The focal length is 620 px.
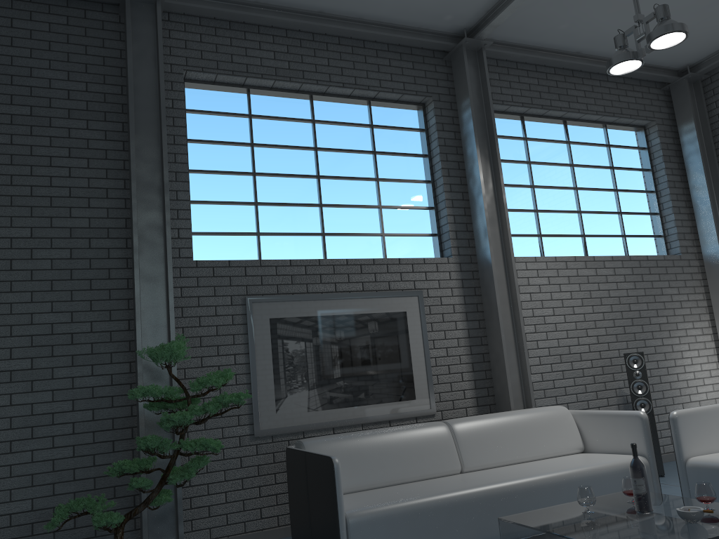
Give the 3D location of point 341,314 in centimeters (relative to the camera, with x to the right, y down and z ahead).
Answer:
(-14, 35, 486)

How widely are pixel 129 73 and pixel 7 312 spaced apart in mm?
1788

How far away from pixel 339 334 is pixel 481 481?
162 cm

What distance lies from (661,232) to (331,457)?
16.6 feet

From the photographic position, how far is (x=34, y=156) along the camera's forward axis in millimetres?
4230

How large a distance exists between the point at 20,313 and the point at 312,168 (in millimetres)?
2448

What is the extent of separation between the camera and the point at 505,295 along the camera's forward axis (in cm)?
527

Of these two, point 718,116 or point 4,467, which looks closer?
point 4,467

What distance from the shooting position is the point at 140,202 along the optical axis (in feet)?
13.9

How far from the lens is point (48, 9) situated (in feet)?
14.6

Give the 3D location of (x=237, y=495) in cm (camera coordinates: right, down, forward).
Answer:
(-84, 156, 431)

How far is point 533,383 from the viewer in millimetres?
5464

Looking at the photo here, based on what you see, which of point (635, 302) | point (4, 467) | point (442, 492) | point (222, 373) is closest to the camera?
point (222, 373)

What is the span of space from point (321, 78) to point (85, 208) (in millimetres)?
2182

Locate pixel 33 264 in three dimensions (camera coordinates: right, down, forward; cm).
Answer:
(-214, -3, 409)

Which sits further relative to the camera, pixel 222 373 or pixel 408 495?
pixel 408 495

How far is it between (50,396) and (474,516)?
2724 millimetres

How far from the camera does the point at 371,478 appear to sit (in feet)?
12.6

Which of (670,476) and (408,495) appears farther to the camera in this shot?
(670,476)

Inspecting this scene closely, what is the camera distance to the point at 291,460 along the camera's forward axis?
384cm

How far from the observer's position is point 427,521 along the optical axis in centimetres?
334

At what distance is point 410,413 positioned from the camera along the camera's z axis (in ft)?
16.2

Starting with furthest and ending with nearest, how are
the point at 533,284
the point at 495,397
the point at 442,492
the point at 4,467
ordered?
the point at 533,284 > the point at 495,397 > the point at 4,467 > the point at 442,492
